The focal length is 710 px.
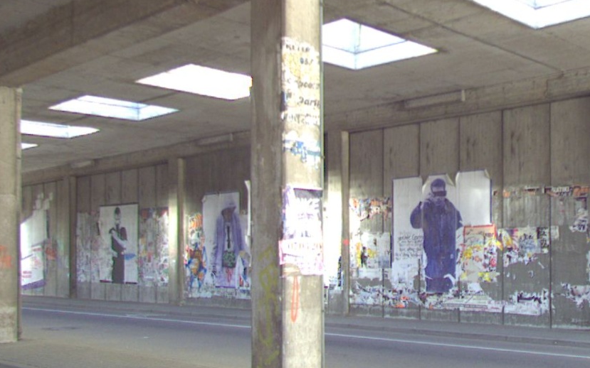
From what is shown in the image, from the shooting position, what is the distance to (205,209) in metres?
21.9

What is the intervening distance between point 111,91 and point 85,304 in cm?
1243

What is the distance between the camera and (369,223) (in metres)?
17.0

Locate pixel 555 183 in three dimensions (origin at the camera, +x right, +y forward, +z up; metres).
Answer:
(5.13, 13.52, 0.03)

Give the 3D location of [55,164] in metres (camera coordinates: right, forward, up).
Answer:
(-8.58, 27.23, 0.62)

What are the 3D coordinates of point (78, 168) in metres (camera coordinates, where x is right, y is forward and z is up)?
(-7.80, 27.32, 0.50)

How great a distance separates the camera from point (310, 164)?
692cm

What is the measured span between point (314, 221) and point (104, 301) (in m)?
20.7

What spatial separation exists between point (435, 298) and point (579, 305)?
3432 mm

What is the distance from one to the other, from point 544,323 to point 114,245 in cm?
1666

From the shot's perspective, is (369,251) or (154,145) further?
(154,145)

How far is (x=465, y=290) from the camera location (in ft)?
48.8

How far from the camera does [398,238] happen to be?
53.8ft

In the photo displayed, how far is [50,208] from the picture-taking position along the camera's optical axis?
29.6 m

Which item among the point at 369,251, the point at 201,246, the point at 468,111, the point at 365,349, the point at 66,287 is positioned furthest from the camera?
the point at 66,287

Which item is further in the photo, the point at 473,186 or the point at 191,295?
the point at 191,295

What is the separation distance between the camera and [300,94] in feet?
22.6

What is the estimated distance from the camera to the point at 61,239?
2881cm

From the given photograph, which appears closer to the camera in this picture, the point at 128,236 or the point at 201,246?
the point at 201,246

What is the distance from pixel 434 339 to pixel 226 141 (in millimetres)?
9856

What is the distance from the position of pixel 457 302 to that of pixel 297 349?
9157mm

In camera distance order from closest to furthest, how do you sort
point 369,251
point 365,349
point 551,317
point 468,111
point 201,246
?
1. point 365,349
2. point 551,317
3. point 468,111
4. point 369,251
5. point 201,246

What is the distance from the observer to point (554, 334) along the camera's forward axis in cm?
1267
